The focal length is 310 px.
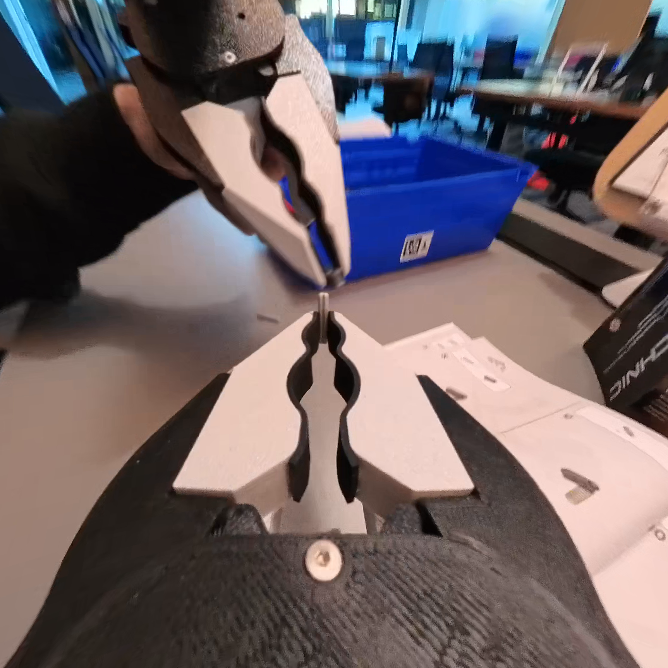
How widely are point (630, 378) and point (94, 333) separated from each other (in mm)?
438

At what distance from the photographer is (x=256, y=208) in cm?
14.7

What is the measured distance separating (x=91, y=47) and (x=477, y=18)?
17.632 feet

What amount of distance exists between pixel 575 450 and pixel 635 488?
0.093ft

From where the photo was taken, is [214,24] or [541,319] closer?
[214,24]

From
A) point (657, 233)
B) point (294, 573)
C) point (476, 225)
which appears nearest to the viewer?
point (294, 573)

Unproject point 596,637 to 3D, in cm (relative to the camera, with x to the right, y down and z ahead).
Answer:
(3.8, 4.4, 4.5)

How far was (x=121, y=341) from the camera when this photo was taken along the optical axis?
0.896 ft

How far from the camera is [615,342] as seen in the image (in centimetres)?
26.2

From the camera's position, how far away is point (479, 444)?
74 millimetres

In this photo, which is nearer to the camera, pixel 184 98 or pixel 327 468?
pixel 184 98

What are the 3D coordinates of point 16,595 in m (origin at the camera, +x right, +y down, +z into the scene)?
(-0.155, 0.127, 0.142)

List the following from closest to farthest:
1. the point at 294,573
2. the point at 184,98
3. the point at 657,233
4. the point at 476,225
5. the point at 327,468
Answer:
the point at 294,573, the point at 184,98, the point at 327,468, the point at 657,233, the point at 476,225

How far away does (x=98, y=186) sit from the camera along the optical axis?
21.4 cm

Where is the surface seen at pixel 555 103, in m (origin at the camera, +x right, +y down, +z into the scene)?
(0.978, -1.019, 1.455)

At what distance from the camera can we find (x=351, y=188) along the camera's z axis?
0.496 meters

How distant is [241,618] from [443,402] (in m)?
0.065

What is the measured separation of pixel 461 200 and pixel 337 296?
17.1 cm

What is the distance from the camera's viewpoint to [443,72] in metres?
4.165

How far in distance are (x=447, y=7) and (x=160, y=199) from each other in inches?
278.72

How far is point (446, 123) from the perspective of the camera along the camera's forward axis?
510.5cm

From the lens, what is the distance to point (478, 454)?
0.071 m

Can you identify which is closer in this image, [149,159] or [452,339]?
[149,159]
